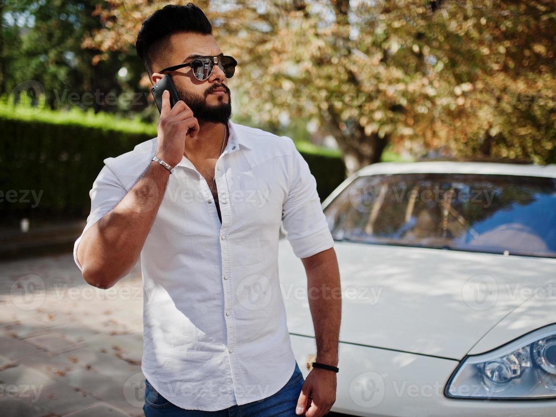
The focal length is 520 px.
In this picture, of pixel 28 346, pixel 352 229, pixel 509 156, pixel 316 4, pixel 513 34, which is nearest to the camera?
pixel 352 229

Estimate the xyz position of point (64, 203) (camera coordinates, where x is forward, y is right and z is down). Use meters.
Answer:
(11.68, -4.79, -0.11)

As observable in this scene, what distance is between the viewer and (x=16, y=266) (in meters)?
7.95

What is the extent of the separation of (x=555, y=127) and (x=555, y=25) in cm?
269

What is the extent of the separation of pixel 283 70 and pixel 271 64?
0.44 m

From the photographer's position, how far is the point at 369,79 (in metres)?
8.67

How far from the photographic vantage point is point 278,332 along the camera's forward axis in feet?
5.95

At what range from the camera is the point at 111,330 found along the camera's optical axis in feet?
17.2

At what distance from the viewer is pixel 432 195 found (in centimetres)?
402

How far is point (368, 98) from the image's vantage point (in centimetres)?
935

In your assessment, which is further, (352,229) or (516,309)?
(352,229)

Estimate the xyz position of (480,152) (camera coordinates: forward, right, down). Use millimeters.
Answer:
(12102, 4741, -1300)

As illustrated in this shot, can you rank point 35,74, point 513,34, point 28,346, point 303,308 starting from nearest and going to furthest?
point 303,308
point 28,346
point 513,34
point 35,74

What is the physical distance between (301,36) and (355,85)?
5.15ft

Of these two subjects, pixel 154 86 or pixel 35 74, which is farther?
pixel 35 74

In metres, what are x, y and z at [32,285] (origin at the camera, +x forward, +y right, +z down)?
(6.79, -3.18, 1.00)

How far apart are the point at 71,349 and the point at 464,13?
653cm

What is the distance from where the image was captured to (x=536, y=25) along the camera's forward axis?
677 centimetres

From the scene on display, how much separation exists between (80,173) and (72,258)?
3613 millimetres

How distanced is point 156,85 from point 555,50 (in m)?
6.76

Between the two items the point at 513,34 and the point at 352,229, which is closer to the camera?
the point at 352,229

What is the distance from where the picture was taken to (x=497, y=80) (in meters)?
8.02

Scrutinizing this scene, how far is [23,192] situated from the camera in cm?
1063
